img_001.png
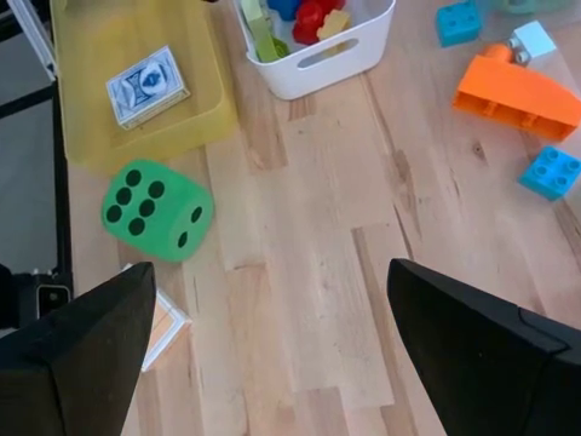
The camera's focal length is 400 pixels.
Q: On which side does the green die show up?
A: left
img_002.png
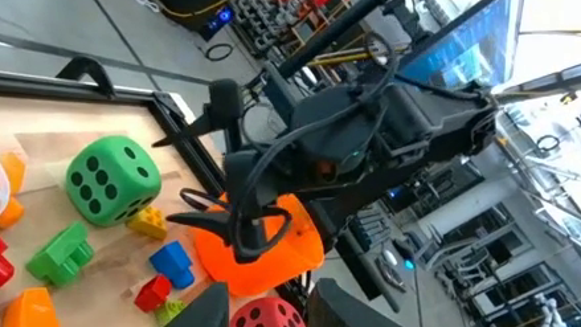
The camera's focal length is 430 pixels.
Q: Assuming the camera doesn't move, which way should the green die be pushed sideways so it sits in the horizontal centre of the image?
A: right
